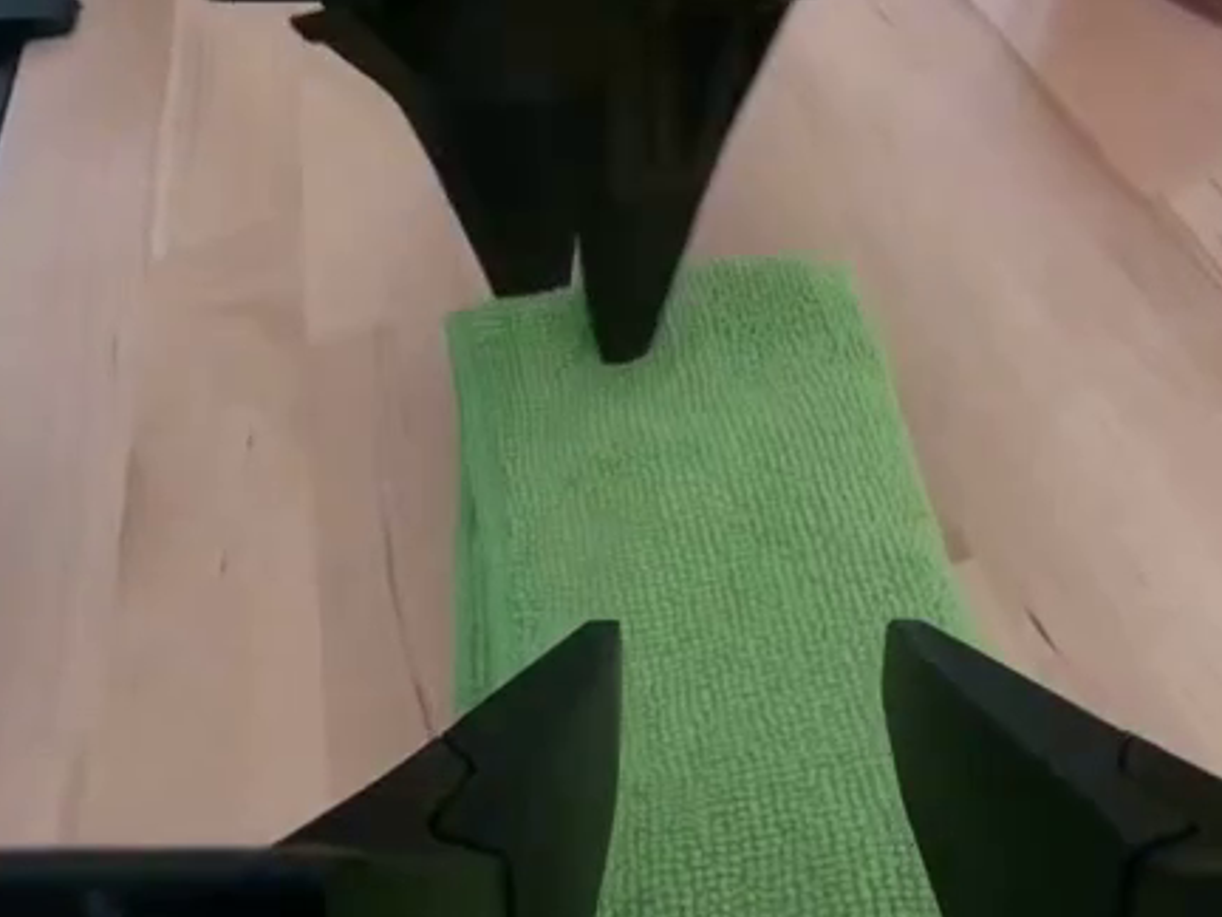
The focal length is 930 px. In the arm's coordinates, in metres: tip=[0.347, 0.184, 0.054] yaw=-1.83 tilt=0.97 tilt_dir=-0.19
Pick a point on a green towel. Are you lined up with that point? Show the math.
Green towel: at (697, 508)
Where the gripper would land, going straight down: (784, 825)
Offset right in the picture ~ -0.016 m
Offset up in the picture ~ 0.070 m
Picture right, in the arm's axes = (cos(yaw), sin(yaw)) = (cos(-1.83), sin(-1.83)) = (-0.256, -0.967)
Picture up, in the arm's axes = (-sin(yaw), cos(yaw)) = (0.967, -0.256)
Move = offset right * picture right + offset up * picture up = -0.016 * (-0.256, -0.967) + 0.070 * (0.967, -0.256) = (0.072, -0.002) m
Target = tip + move = (0.347, 0.184) + (0.072, -0.002) = (0.419, 0.182) m
Distance to move = sqrt(0.072**2 + (-0.002)**2) = 0.072 m
Lined up (within 0.02 m)? 0.072 >= 0.02, so no
